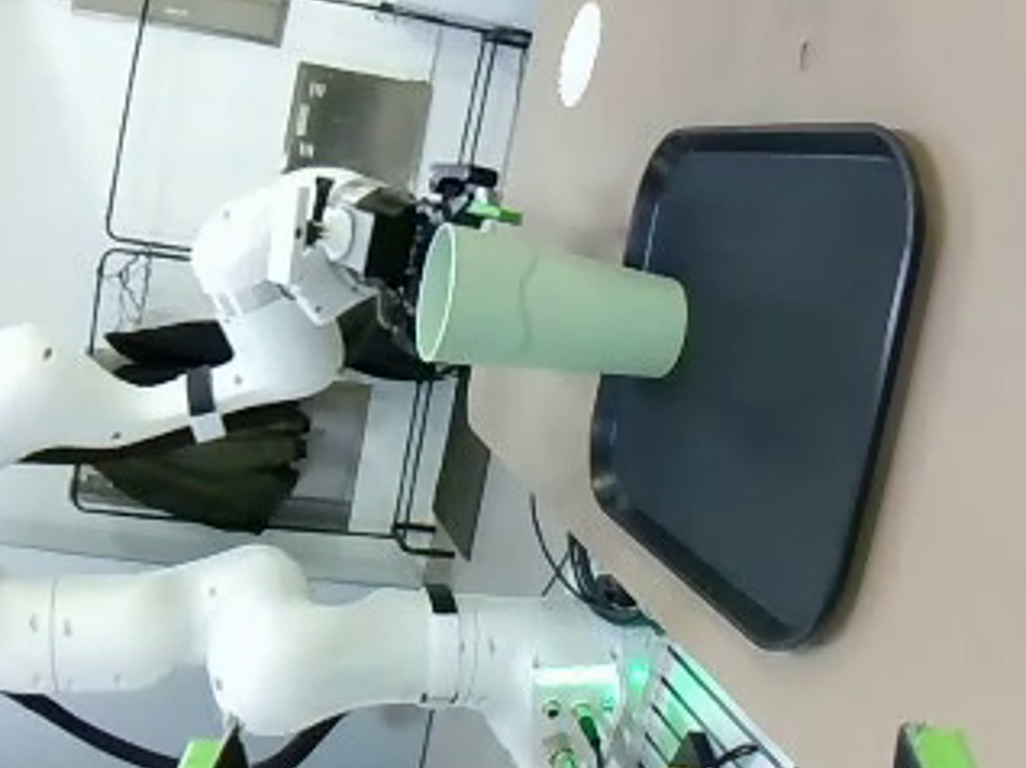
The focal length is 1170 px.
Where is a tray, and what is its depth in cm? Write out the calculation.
Position in the image: (737, 463)
Edges: (708, 600), (797, 128)
Apparent size = √((797 − 708)² + (600 − 128)²) = 480 px
True size ≈ 26.7 cm
Distance = focal length × true size ÷ apparent size = 1170 × 26.7 ÷ 480 = 65.1 cm
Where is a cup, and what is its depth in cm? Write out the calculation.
Position in the image: (514, 301)
Edges: (421, 292), (685, 309)
Apparent size = √((685 − 421)² + (309 − 292)²) = 265 px
True size ≈ 16.8 cm
Distance = focal length × true size ÷ apparent size = 1170 × 16.8 ÷ 265 = 74.2 cm
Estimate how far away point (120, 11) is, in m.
3.846
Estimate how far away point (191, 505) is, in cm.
423.0
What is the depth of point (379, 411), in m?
4.629
